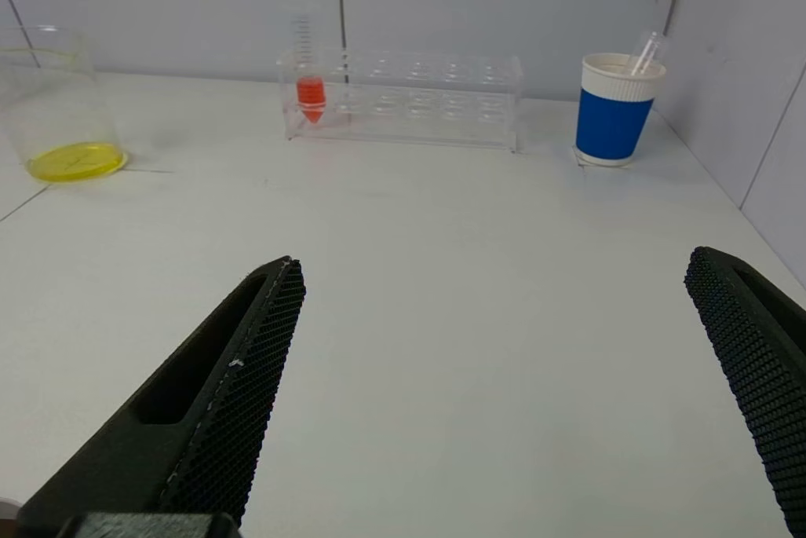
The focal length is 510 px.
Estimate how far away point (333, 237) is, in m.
0.383
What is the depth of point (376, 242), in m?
0.380
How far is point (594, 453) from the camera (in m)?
0.249
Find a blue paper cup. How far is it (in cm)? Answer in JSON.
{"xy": [618, 95], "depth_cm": 45.7}
